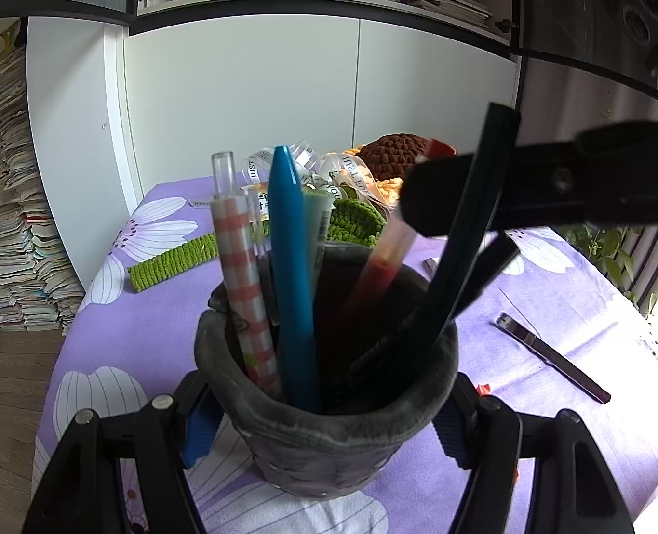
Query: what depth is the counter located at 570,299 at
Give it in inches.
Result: 9.1 inches
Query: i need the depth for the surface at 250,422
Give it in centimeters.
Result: 5.6 centimeters
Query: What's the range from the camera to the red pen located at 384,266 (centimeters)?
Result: 8.4 centimeters
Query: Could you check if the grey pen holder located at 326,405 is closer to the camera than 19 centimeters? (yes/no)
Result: Yes
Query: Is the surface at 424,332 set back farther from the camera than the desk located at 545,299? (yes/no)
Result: No
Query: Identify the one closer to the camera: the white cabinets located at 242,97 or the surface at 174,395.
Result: The surface at 174,395
